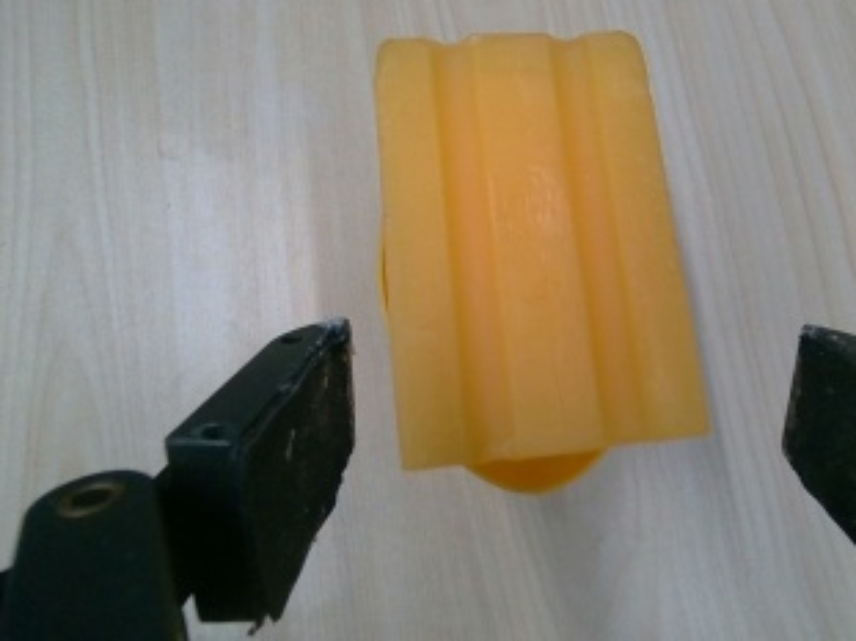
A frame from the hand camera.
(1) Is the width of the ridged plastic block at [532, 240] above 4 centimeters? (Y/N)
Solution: Y
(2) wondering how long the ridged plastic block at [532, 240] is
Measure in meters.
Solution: 0.118 meters
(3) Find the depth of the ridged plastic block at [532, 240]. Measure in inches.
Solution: 5.6 inches
